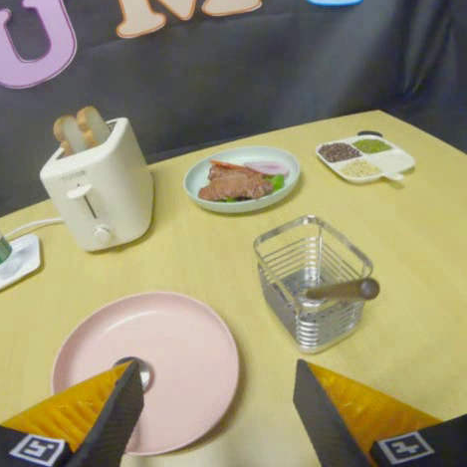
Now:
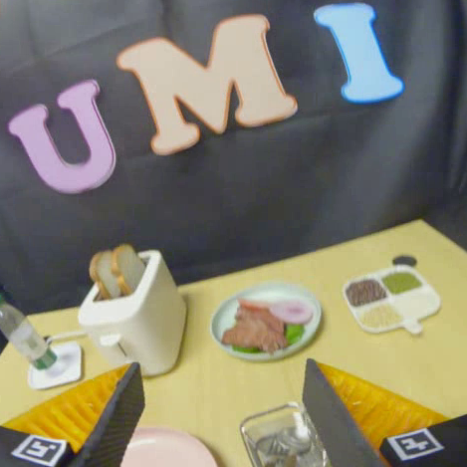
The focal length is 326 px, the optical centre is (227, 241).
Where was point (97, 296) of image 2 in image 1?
[61, 154]
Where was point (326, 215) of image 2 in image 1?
[286, 102]
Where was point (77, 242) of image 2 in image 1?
[30, 136]
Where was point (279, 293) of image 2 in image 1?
[251, 155]
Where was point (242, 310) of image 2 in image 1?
[216, 169]
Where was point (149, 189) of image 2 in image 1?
[109, 76]
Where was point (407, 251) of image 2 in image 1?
[371, 128]
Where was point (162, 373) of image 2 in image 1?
[137, 241]
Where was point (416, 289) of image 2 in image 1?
[388, 151]
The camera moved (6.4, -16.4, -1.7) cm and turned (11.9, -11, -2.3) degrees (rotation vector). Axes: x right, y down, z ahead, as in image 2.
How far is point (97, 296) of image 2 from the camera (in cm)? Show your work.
Same point in image 1: (61, 154)
Lens distortion: too large to triangulate
Depth ~ 52.5 cm
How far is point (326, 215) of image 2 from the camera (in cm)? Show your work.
Same point in image 1: (286, 102)
Lens distortion: too large to triangulate
Depth ~ 79.9 cm
